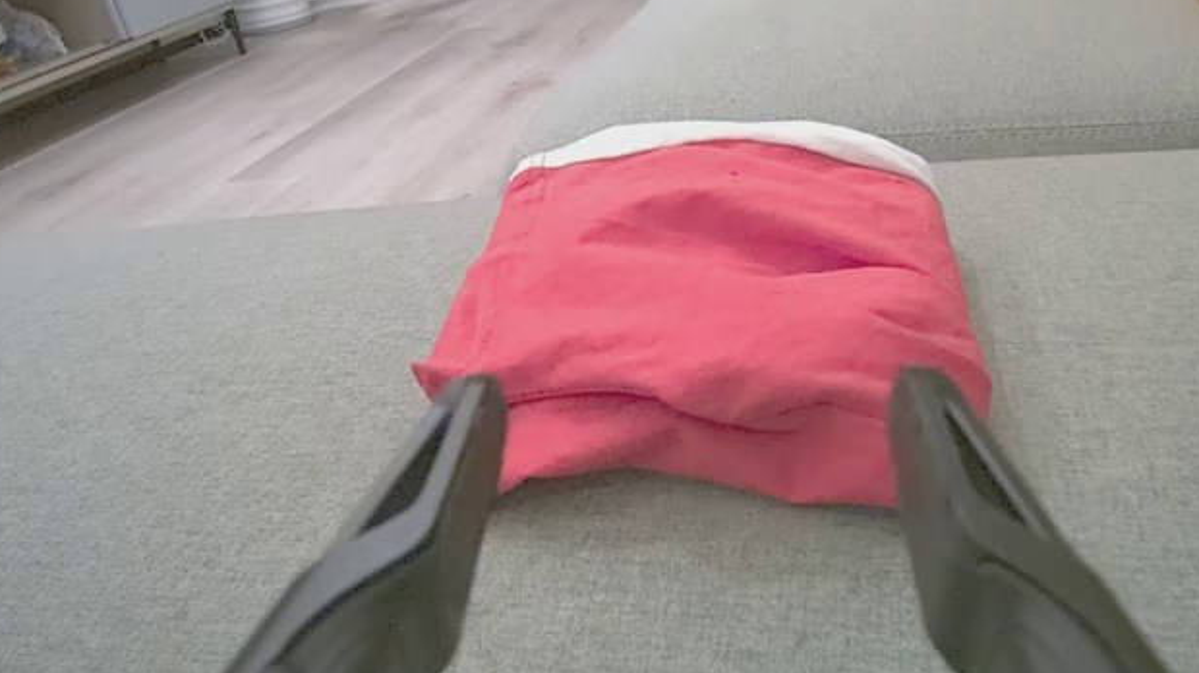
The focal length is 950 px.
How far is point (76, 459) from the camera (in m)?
0.317
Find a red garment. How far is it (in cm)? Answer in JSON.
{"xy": [712, 289], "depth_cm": 26.2}
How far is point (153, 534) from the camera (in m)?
0.276
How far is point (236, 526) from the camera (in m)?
0.274
